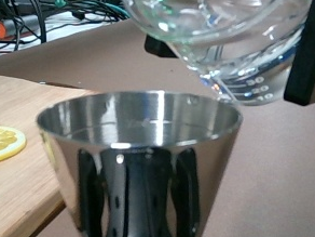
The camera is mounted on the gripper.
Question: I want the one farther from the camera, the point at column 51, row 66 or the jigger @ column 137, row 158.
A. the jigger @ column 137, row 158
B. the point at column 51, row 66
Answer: B

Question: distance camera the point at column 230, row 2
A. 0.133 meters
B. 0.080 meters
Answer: A

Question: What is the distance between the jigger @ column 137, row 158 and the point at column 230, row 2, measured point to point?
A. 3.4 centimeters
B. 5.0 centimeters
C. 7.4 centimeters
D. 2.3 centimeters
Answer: C

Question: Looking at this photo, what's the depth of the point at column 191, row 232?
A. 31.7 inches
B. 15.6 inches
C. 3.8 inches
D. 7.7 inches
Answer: C

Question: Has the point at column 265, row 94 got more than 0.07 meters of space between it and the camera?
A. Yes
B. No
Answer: A

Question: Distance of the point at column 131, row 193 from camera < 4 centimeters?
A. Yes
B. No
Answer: B

